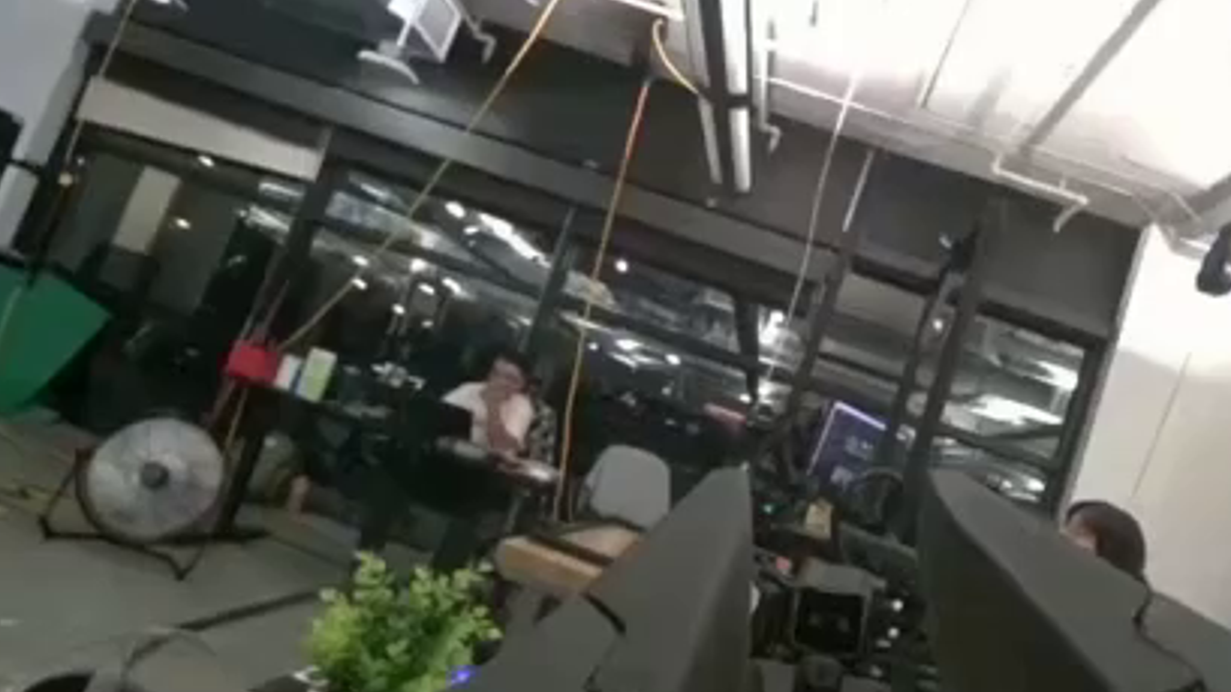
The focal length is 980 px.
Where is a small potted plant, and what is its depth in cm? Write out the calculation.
Position in the image: (401, 630)
Endpoints: (311, 628), (495, 638)
Apparent span = sqrt((495 - 311)^2 + (638 - 628)^2) = 184 px
True span ≈ 12.3 cm
Depth = focal length * true span / apparent span = 980 * 12.3 / 184 = 65.5 cm
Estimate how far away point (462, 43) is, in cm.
475.4
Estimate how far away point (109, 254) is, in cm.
458.7
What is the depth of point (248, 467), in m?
4.295
